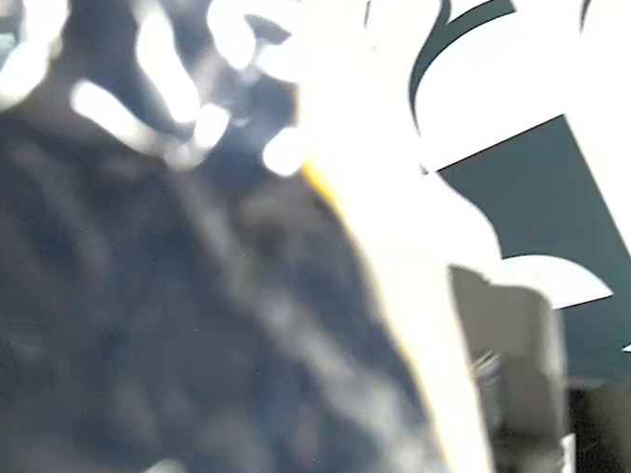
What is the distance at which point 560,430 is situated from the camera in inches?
10.61

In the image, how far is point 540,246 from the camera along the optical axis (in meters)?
0.704

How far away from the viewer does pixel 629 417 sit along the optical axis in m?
0.300

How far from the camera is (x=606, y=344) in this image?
2.281ft

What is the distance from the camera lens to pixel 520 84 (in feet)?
2.228

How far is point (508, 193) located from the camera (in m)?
0.707

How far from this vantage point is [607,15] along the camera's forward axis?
0.634 meters

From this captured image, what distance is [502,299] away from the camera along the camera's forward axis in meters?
0.265
